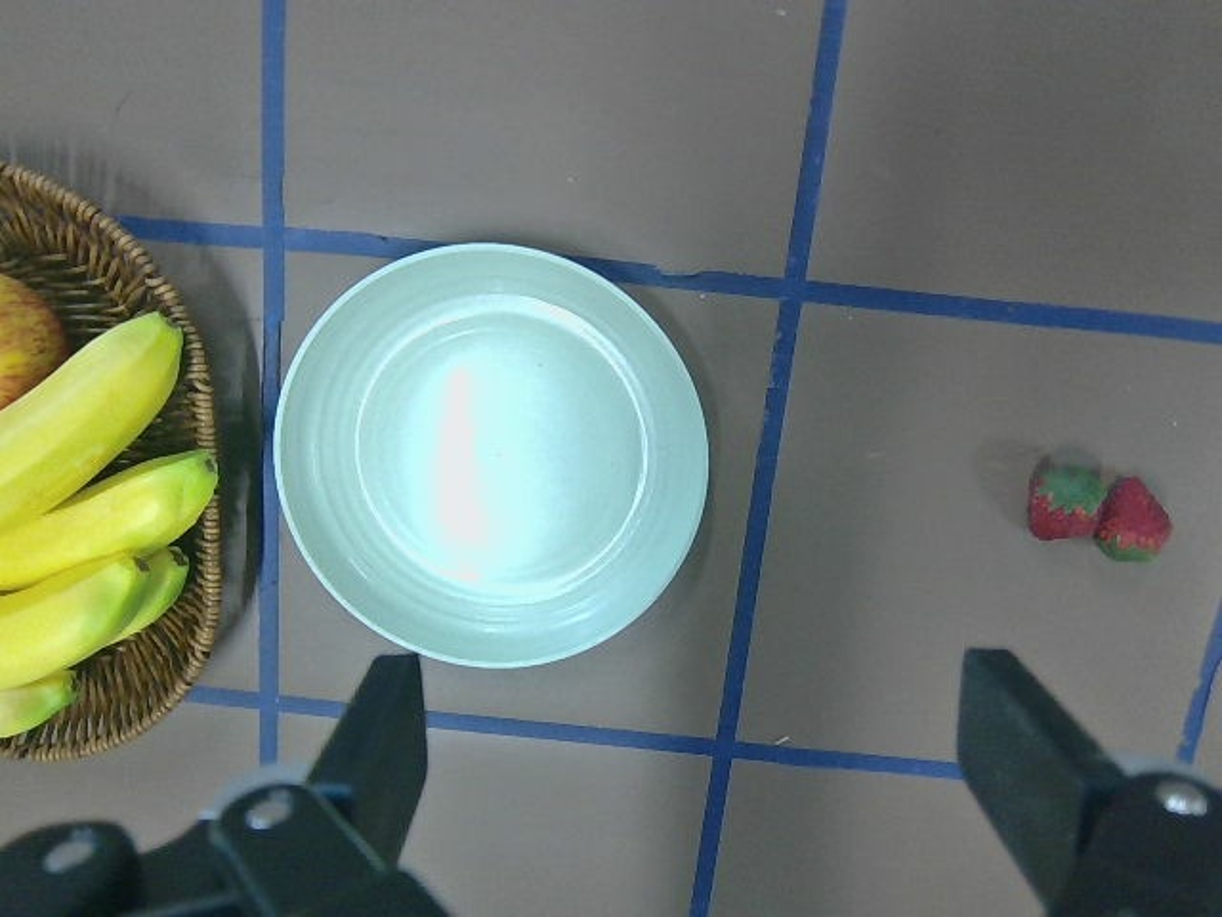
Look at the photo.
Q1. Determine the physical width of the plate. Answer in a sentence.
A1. In reality, the plate is 0.196 metres wide.

